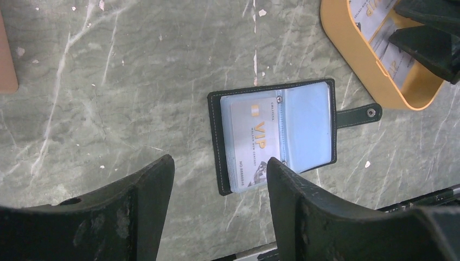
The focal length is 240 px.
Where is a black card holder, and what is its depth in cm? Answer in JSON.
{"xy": [366, 114], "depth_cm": 27.8}
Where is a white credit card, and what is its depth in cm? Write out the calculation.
Pixel: (254, 112)
Opposite edges: (253, 99), (260, 183)
Apparent size = sqrt((260 - 253)^2 + (183 - 99)^2) = 84 px
True size: about 8.6 cm
Distance = focal length * true size / apparent size = 240 * 8.6 / 84 = 24.6 cm
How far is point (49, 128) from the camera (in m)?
0.181
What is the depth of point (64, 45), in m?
0.178
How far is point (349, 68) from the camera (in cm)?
28.7
